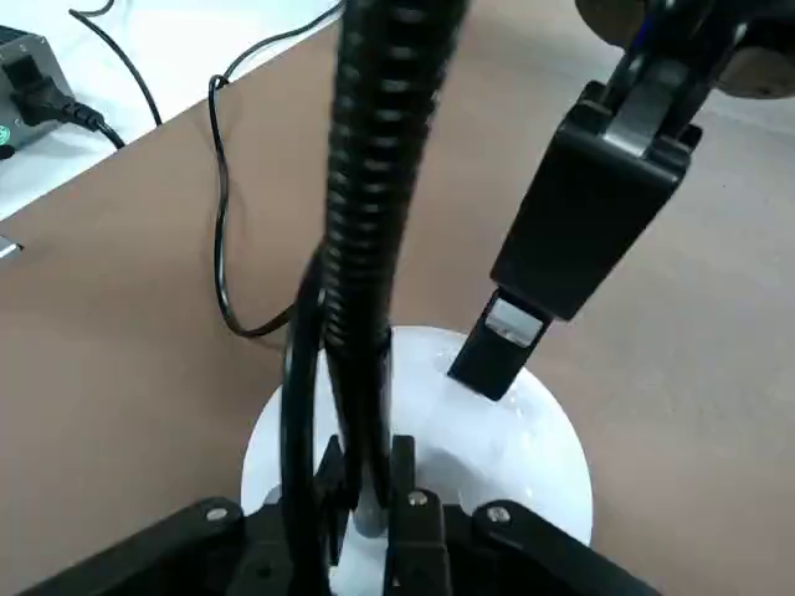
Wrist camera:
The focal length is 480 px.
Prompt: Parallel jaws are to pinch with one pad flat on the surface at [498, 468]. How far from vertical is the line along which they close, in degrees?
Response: 3 deg

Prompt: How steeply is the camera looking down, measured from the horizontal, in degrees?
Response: 49 deg

